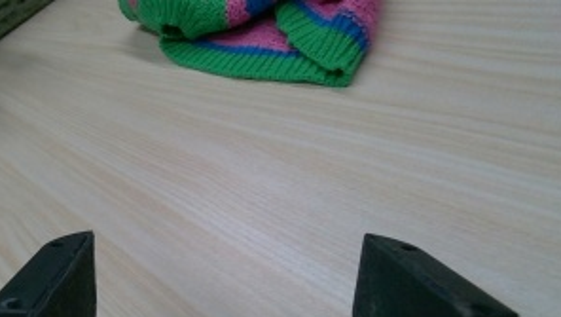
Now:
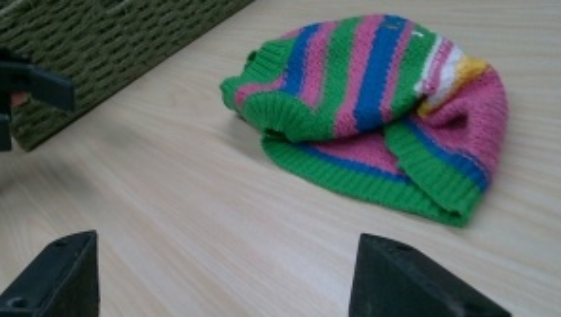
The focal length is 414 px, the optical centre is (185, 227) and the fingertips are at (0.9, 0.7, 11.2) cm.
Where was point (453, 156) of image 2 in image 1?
[335, 18]
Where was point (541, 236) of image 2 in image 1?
[413, 82]
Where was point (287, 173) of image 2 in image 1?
[185, 69]
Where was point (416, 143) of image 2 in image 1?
[304, 19]
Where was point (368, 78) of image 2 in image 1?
out of view
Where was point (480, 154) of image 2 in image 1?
[357, 10]
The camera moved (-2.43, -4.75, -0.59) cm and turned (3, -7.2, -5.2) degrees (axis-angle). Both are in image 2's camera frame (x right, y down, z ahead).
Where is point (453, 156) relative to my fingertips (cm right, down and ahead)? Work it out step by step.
In image 1: (335, 18)
Lens distortion: small
Without the rotation = (335, 18) rotated by (-3, 7.2, 5.2) degrees = (411, 50)
Disparity in y = 50 − 156 = -106 px
Pixels from centre = 50 − 227 = -177 px
Depth = (focal length × move down − pixels from centre × move ahead) ÷ disparity = (414 × (-4.75) − (-177) × (-0.59)) ÷ (-106) = (-1966.5 − 104.43) ÷ (-106) = -2070.93 ÷ (-106) = 19.5 cm
Right of the camera ≈ 12.8 cm
Down from the camera ≈ -3.4 cm
Offset = (right, down, depth) − fingertips = (12.8, -3.4, 19.5) − (0.9, 0.7, 11.2) = (11.9, -4.1, 8.3) cm
Between the fingers? no
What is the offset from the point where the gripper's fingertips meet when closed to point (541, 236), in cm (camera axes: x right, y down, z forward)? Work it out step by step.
In image 1: (413, 82)
Lens distortion: small
Without the rotation = (413, 82) rotated by (-3, 7.2, 5.2) degrees = (494, 120)
Disparity in y = 120 − 236 = -116 px
Pixels from centre = 120 − 227 = -107 px
Depth = (focal length × move down − pixels from centre × move ahead) ÷ disparity = (414 × (-4.75) − (-107) × (-0.59)) ÷ (-116) = (-1966.5 − 63.13) ÷ (-116) = -2029.63 ÷ (-116) = 17.5 cm
Right of the camera ≈ 15.2 cm
Down from the camera ≈ 0.4 cm
Offset = (right, down, depth) − fingertips = (15.2, 0.4, 17.5) − (0.9, 0.7, 11.2) = (14.3, -0.3, 6.3) cm
Between the fingers? no
